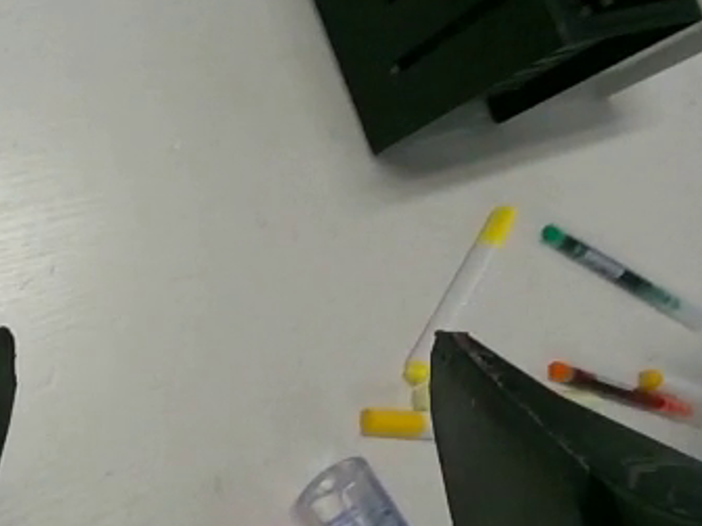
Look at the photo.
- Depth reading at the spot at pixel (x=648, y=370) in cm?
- Around 51.6 centimetres.
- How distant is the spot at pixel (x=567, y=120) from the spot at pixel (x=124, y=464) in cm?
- Around 35.7 centimetres.
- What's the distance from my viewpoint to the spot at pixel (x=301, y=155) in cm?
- Around 40.9 centimetres.
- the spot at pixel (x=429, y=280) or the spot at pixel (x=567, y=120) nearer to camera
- The spot at pixel (x=429, y=280).
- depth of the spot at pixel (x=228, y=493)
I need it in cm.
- Around 34.4 centimetres.
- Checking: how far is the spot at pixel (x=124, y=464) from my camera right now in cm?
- Around 32.1 centimetres.
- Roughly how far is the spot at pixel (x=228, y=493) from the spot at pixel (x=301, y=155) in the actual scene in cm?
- Around 16.7 centimetres.
